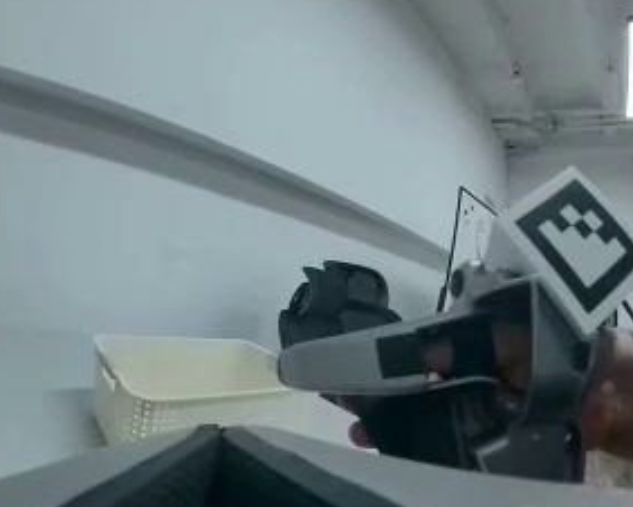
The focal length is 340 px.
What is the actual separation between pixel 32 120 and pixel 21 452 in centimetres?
97.8

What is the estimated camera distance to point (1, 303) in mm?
746

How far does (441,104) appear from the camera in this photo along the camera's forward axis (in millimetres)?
2584

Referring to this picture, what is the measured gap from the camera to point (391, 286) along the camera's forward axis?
242.8 centimetres

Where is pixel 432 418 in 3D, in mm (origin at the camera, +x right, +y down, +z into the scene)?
(62, 82, 165)

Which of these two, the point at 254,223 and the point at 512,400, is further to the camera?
the point at 254,223

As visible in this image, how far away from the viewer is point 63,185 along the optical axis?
2.869ft

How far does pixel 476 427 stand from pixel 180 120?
1.16 metres

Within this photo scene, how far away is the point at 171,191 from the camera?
116.9cm

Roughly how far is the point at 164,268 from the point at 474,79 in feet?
10.44

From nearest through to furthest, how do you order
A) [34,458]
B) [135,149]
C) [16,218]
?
[34,458] → [16,218] → [135,149]

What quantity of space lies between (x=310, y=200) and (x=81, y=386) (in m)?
1.38

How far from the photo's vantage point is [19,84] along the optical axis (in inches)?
27.31

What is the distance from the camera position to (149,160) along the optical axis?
108.9cm

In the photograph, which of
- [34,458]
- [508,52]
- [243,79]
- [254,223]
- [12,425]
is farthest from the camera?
[508,52]

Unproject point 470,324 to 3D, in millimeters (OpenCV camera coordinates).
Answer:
(72, 32, 158)

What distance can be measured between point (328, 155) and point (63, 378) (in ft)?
4.67

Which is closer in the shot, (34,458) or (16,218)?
(34,458)

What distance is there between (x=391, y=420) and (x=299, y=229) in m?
1.54

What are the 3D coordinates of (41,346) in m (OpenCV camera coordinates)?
(-0.679, 0.238, 0.650)

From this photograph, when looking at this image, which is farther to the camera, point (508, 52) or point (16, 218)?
point (508, 52)

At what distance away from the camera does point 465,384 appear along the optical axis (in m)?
0.16

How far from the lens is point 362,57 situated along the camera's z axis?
5.858ft
